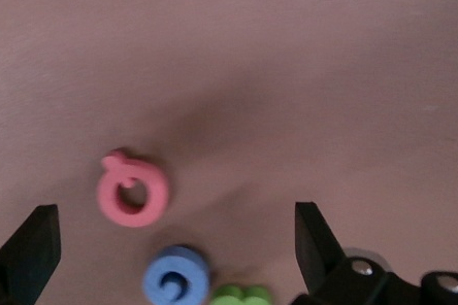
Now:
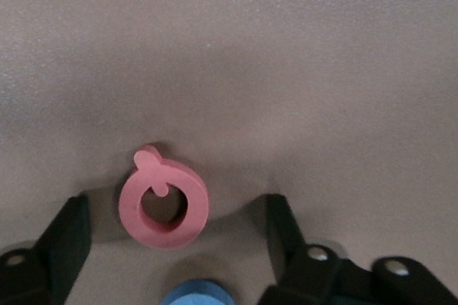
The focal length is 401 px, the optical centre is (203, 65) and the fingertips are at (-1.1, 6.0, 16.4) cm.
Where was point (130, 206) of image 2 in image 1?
[108, 198]
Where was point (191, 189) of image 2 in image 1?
[152, 179]
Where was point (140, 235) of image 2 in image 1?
[119, 218]
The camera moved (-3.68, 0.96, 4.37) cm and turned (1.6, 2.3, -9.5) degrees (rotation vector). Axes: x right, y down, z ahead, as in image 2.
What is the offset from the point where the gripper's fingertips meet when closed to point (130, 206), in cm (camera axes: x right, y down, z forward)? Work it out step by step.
In image 1: (108, 198)
Lens distortion: small
Without the rotation = (108, 198) rotated by (-1.6, -2.3, 9.5) degrees = (68, 193)
Shift in x = 68 - 130 = -62 px
Pixels from centre = 68 - 203 = -135 px
Depth = (focal length × move right - pixels from centre × move ahead) / shift = (401 × (-3.68) - (-135) × 4.37) / (-62) = (-1475.68 - (-589.95)) / (-62) = -885.73 / (-62) = 14.3 cm
Right of the camera = (x - centre x) × depth / focal length = (130 - 203) × 14.3 / 401 = -2.6 cm
Down from the camera = (y - centre y) × depth / focal length = (206 - 65) × 14.3 / 401 = 5.0 cm
From the fingertips = (right, down, depth) - fingertips = (-2.6, 5.0, 14.3) - (-1.1, 6.0, 16.4) = (-1.5, -1.0, -2.1) cm
Would the fingertips close on that exact spot? maybe
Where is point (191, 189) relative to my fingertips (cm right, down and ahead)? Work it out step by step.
In image 1: (152, 179)
Lens distortion: small
Without the rotation = (152, 179) rotated by (-1.6, -2.3, 9.5) degrees = (116, 180)
Shift in x = 116 - 191 = -75 px
Pixels from centre = 116 - 203 = -87 px
Depth = (focal length × move right - pixels from centre × move ahead) / shift = (401 × (-3.68) - (-87) × 4.37) / (-75) = (-1475.68 - (-380.19)) / (-75) = -1095.49 / (-75) = 14.6 cm
Right of the camera = (x - centre x) × depth / focal length = (191 - 203) × 14.6 / 401 = -0.4 cm
Down from the camera = (y - centre y) × depth / focal length = (189 - 65) × 14.6 / 401 = 4.5 cm
From the fingertips = (right, down, depth) - fingertips = (-0.4, 4.5, 14.6) - (-1.1, 6.0, 16.4) = (0.7, -1.5, -1.8) cm
Would the fingertips close on that exact spot? maybe
